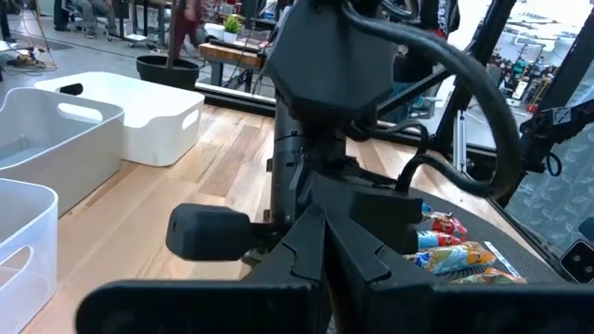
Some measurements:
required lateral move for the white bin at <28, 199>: Left.
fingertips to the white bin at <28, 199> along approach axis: 11 cm.
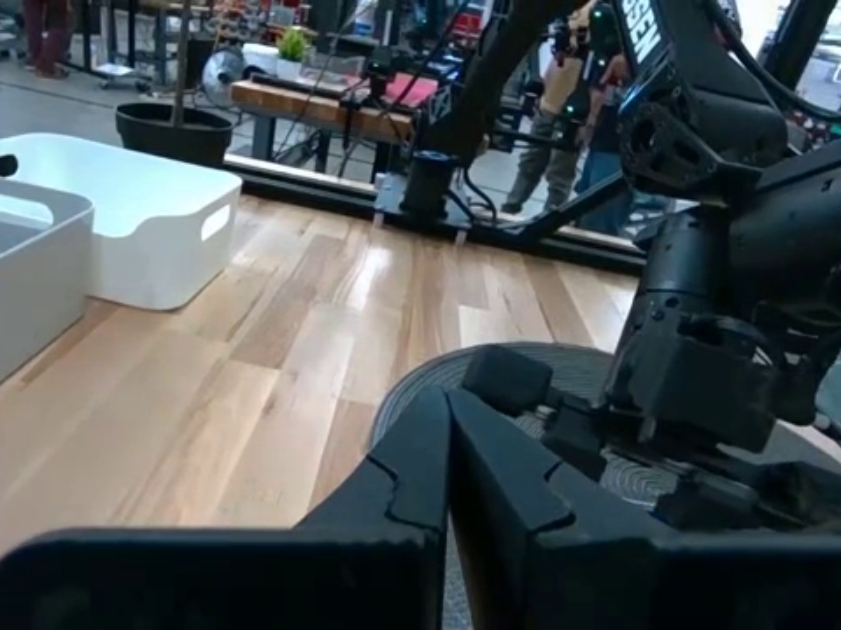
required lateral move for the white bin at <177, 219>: Left.
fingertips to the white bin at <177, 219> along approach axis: 30 cm.
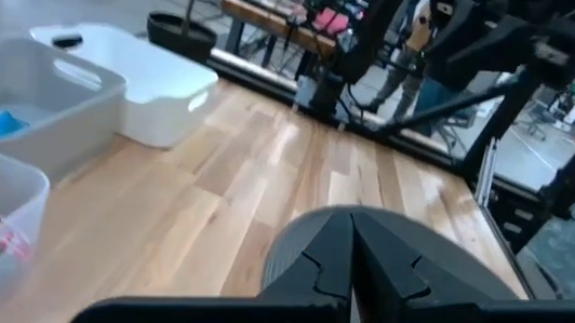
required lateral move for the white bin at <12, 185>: Left.
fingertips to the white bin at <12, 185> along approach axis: 13 cm.
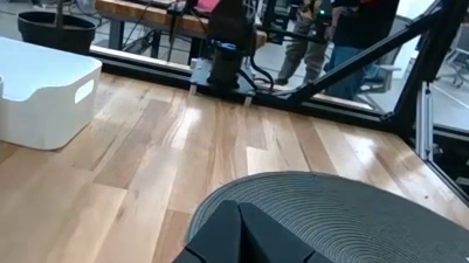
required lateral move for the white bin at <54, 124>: Left.
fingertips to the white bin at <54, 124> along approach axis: 31 cm.
